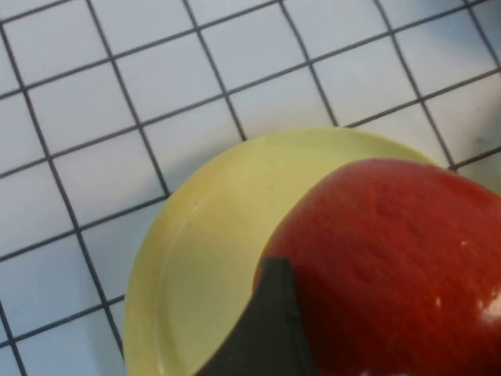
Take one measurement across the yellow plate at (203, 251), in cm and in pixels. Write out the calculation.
Actual span: about 14.9 cm
Edges: (124, 335), (355, 130)
Span in pixels = sqrt((355 - 124)^2 + (335 - 130)^2) = 309 px
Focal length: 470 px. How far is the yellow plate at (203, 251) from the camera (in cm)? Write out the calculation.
Depth = focal length * actual span / span in pixels = 470 * 14.9 / 309 = 22.7 cm
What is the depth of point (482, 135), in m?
0.264
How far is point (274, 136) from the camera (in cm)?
23.3
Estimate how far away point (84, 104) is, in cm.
25.8
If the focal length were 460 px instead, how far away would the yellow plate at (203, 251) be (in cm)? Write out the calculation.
Depth = focal length * actual span / span in pixels = 460 * 14.9 / 309 = 22.2 cm
